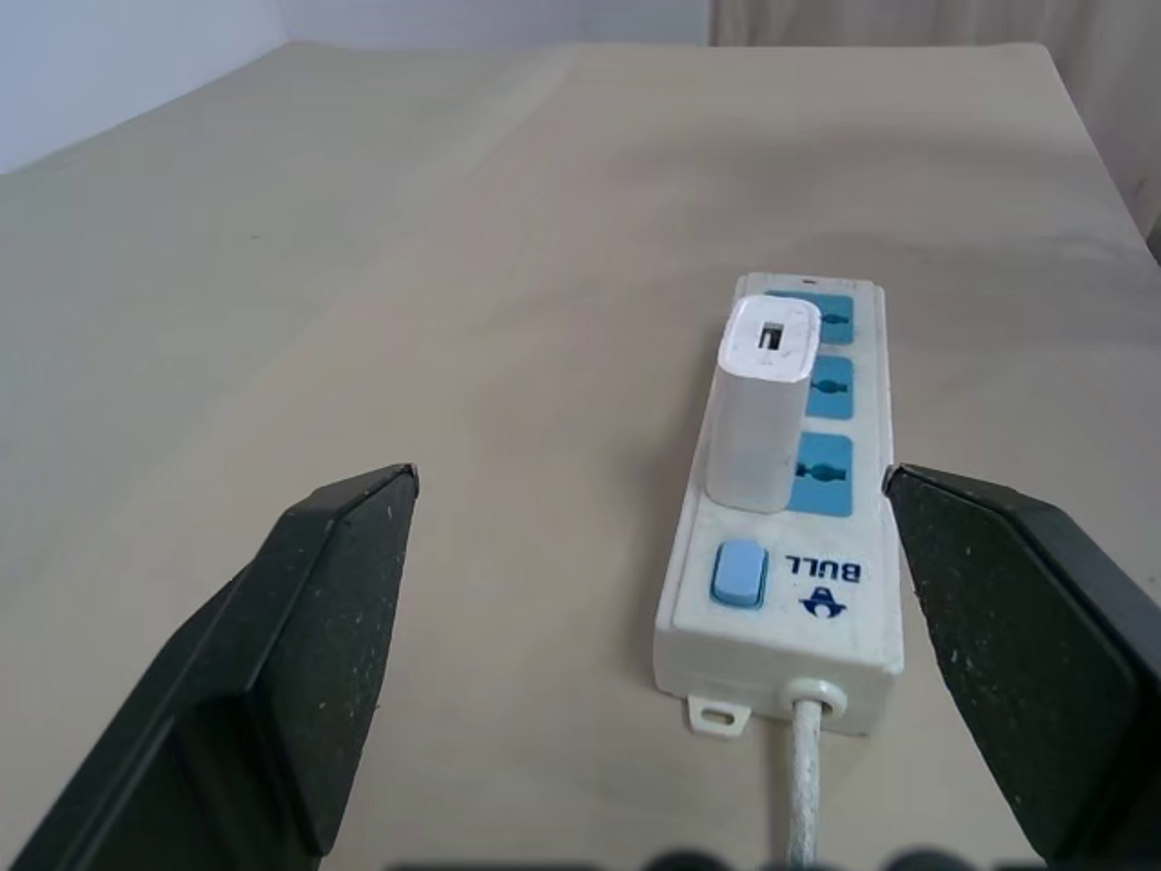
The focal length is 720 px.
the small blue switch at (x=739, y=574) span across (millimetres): 12
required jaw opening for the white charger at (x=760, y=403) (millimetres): 22
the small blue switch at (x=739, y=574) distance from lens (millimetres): 166
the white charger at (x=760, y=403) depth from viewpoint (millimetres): 162
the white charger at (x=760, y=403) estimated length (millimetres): 53
